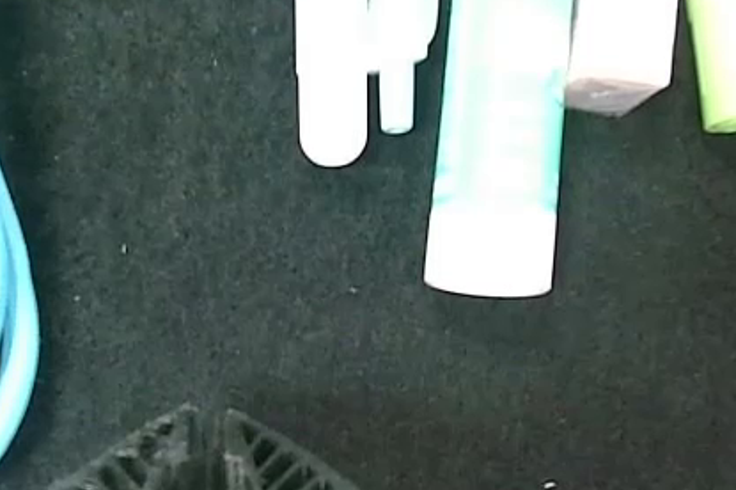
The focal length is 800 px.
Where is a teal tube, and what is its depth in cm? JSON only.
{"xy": [508, 116], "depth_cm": 13.5}
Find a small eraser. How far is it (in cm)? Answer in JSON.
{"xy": [621, 9], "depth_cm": 13.8}
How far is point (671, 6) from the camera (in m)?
0.139
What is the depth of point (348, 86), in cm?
14.0
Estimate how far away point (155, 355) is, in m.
0.149
